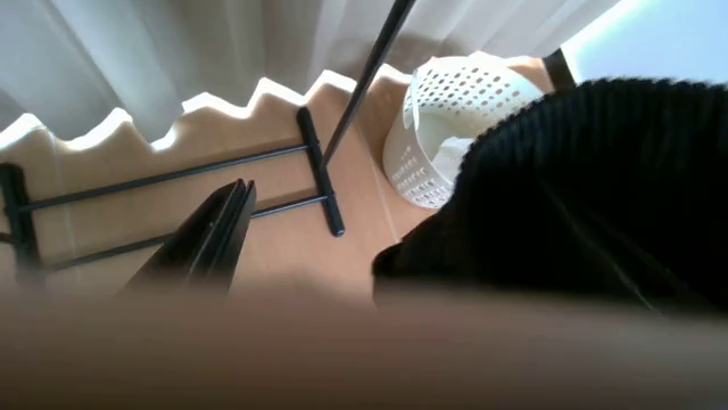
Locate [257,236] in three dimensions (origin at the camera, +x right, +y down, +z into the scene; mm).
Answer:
(-297, 86, 1083)

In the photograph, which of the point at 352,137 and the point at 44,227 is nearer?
the point at 44,227

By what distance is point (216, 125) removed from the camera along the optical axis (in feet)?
3.751

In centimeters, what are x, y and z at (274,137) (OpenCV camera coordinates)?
(-27.0, -22.0, 118.0)

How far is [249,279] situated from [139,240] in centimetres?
31.1

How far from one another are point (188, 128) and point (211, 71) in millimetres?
220

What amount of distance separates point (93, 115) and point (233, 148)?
14.40 inches

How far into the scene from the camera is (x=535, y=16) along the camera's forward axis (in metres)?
1.203

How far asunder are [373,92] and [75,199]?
0.950 metres

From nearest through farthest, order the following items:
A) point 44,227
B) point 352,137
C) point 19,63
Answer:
point 19,63
point 44,227
point 352,137

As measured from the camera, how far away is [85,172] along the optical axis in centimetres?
101.6

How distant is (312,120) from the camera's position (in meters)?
1.227

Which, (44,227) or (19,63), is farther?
(44,227)

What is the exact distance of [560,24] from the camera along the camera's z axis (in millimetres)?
1303

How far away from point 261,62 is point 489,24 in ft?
2.336

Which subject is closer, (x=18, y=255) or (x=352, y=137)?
(x=18, y=255)

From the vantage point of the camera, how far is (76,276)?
0.941 meters

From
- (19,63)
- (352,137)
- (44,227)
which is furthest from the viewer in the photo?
(352,137)

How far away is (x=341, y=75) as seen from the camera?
1.243m

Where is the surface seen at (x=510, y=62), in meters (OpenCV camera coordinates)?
(0.609, -0.587, 1.502)

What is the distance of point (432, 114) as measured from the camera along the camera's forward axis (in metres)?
1.281

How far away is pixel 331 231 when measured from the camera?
114.3 centimetres

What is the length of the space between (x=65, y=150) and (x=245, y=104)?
501 millimetres
